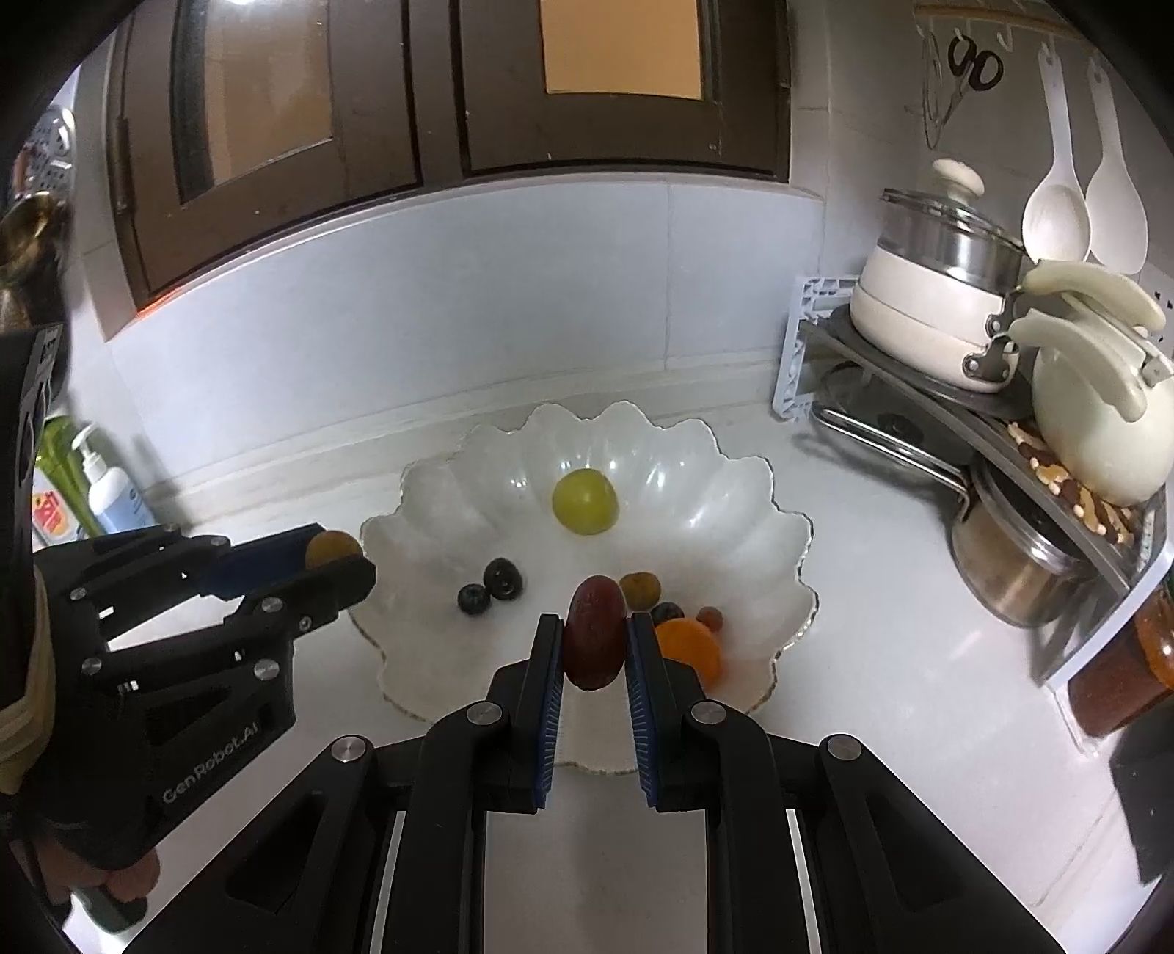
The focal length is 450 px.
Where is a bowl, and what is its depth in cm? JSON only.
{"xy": [698, 521], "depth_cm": 32.9}
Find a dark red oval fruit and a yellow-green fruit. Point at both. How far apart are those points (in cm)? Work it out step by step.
Dark red oval fruit: pixel (593, 634), depth: about 11.5 cm
Yellow-green fruit: pixel (585, 505), depth: about 31.3 cm
Difference across the image: about 3.4 cm
Depth difference = 31.3 - 11.5 = 19.8 cm
Distance = sqrt(difference across the image^2 + depth difference^2) = sqrt(3.4^2 + 19.8^2) = 20.1 cm
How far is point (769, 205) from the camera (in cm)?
35.2
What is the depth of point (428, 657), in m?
0.248
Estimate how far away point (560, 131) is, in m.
0.319
